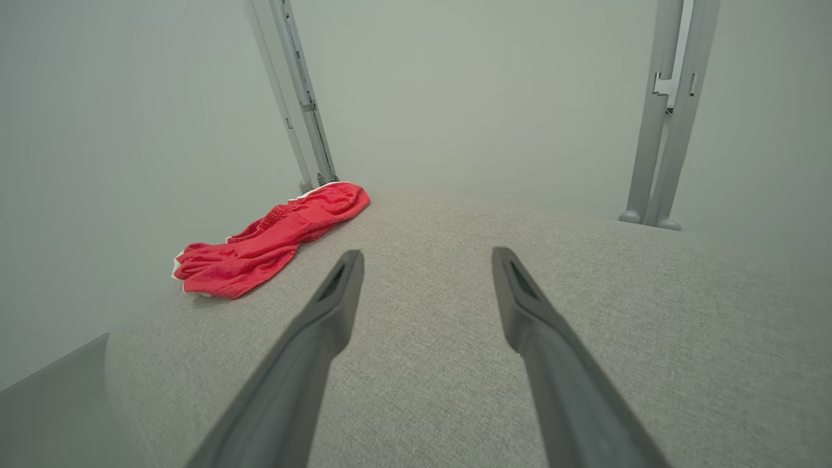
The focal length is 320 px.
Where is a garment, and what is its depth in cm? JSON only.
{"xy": [223, 268], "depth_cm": 38.9}
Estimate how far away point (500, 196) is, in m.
0.847
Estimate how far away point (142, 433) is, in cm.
26.5
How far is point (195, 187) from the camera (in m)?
0.893
